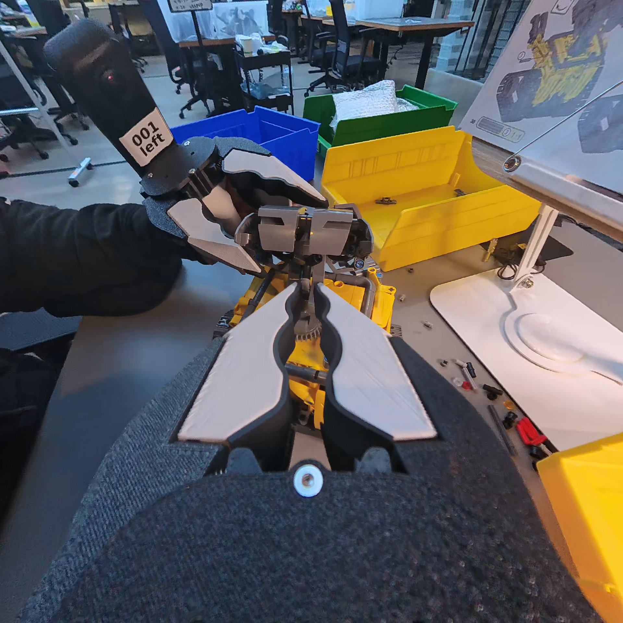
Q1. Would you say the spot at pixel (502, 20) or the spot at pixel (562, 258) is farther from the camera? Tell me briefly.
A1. My answer is the spot at pixel (502, 20).

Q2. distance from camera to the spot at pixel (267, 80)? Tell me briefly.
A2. Roughly 224.6 cm from the viewpoint.

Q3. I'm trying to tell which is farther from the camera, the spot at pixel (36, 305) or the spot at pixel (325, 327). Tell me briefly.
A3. My answer is the spot at pixel (36, 305).

